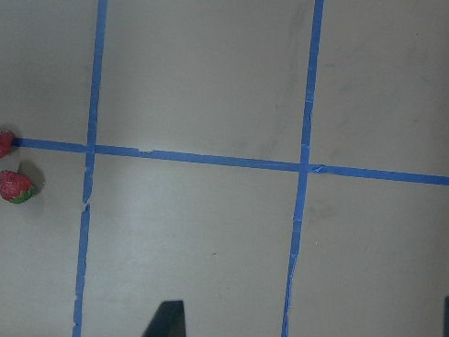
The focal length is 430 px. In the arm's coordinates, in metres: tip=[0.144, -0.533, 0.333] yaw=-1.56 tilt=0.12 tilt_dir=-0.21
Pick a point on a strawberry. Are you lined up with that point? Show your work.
Strawberry: pixel (16, 186)
Spot straight below the gripper: (286, 209)
Error right in the picture ≈ -0.290 m
Error up in the picture ≈ 0.033 m
Picture right, in the arm's axes = (cos(yaw), sin(yaw)) = (cos(-1.56), sin(-1.56)) = (0.011, -1.000)
Picture up, in the arm's axes = (-sin(yaw), cos(yaw)) = (1.000, 0.011)
Move = error right · picture right + error up · picture up = -0.290 · (0.011, -1.000) + 0.033 · (1.000, 0.011) = (0.030, 0.290) m
Goal = tip + move = (0.144, -0.533) + (0.030, 0.290) = (0.174, -0.243) m
Distance to move = √(0.030² + 0.290²) = 0.292 m
Lined up (within 0.02 m)? 0.292 ≥ 0.02, so no
